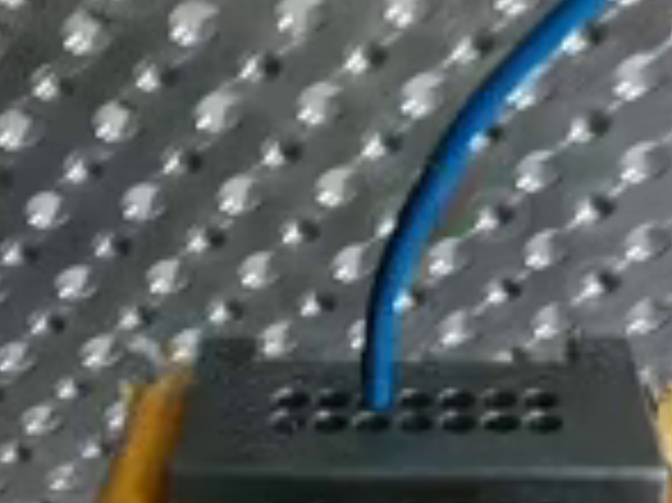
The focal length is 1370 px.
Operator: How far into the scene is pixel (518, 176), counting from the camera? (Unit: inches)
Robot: Approximately 10.6 in.
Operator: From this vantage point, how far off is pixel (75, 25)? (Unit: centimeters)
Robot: Approximately 25.5 cm.
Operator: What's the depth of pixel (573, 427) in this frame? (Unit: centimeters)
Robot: Approximately 12.3 cm.
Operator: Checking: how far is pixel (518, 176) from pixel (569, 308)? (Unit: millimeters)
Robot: Approximately 36 mm.
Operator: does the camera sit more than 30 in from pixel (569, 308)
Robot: No.
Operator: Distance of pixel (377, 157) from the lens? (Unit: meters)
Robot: Approximately 0.267 m.
